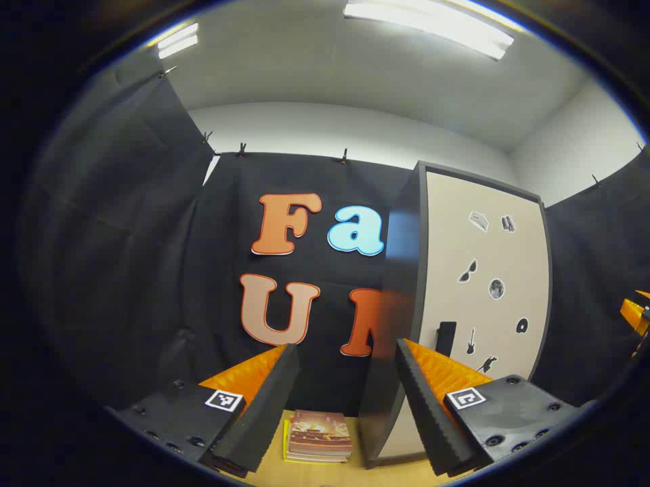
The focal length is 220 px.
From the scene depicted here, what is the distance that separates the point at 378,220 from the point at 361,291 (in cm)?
32.8

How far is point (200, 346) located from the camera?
0.712 m

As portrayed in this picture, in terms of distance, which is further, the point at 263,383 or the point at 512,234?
the point at 512,234

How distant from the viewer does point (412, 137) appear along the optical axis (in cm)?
162.0

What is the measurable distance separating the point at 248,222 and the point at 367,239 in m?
0.504

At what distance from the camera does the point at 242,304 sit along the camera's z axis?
31.09 inches

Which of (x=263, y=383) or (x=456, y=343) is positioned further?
(x=456, y=343)

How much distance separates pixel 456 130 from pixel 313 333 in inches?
94.62

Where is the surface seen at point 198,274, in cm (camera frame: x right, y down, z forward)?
(-52.6, 14.4, 77.9)

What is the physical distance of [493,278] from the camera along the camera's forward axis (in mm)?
322

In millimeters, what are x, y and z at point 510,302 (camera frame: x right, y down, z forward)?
(366, 135, 296)

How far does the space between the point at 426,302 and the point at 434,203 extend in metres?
0.219

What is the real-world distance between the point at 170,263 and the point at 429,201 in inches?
34.82

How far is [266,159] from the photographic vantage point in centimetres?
99.8

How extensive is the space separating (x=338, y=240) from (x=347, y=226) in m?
0.077

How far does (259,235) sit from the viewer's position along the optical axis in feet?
2.847

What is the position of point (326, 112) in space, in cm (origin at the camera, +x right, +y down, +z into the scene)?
(-1.7, -140.8, 170.3)

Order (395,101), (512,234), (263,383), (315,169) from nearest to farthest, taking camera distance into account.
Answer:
(263,383), (512,234), (315,169), (395,101)

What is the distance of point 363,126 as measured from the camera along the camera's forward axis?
5.432ft

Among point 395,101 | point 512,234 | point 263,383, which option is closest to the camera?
point 263,383

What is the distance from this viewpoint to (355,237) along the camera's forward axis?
0.832 metres

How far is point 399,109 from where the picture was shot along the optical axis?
1647mm

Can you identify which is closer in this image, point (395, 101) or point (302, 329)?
point (302, 329)
